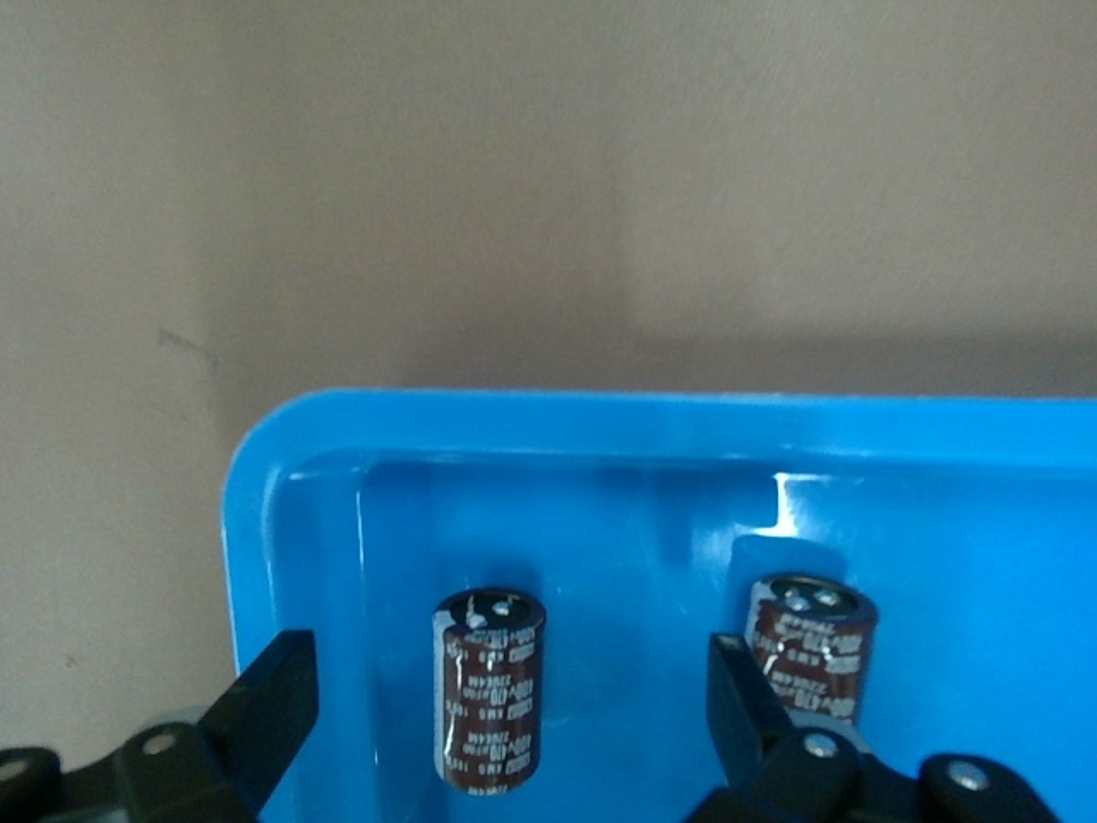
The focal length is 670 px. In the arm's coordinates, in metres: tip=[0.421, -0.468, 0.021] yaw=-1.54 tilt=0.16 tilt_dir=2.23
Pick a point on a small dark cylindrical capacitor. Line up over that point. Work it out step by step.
Small dark cylindrical capacitor: pixel (489, 630)
Where the gripper would land: (512, 668)
Offset right in the image ≈ -0.007 m
Offset up in the image ≈ 0.009 m
Image right, in the arm's axes = (cos(yaw), sin(yaw)) = (cos(-1.54), sin(-1.54)) = (0.031, -1.000)
Image up, in the arm's axes = (-sin(yaw), cos(yaw)) = (1.000, 0.031)
Move = offset right * image right + offset up * image up = -0.007 * (0.031, -1.000) + 0.009 * (1.000, 0.031) = (0.009, 0.007) m
New position = tip + move = (0.421, -0.468) + (0.009, 0.007) = (0.430, -0.461) m
Length of the move = sqrt(0.009^2 + 0.007^2) = 0.011 m
Lined up already (within 0.02 m)? 0.011 < 0.02, so yes
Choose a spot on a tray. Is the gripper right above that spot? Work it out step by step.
Tray: pixel (638, 510)
Where the gripper would land: (512, 668)
Offset right in the image ≈ 0.030 m
Offset up in the image ≈ 0.033 m
Image right, in the arm's axes = (cos(yaw), sin(yaw)) = (cos(-1.54), sin(-1.54)) = (0.031, -1.000)
Image up, in the arm's axes = (-sin(yaw), cos(yaw)) = (1.000, 0.031)
Move = offset right * image right + offset up * image up = 0.030 * (0.031, -1.000) + 0.033 * (1.000, 0.031) = (0.034, -0.029) m
New position = tip + move = (0.421, -0.468) + (0.034, -0.029) = (0.455, -0.497) m
Length of the move = sqrt(0.034^2 + (-0.029)^2) = 0.045 m
Lined up (within 0.02 m)? 0.045 >= 0.02, so no
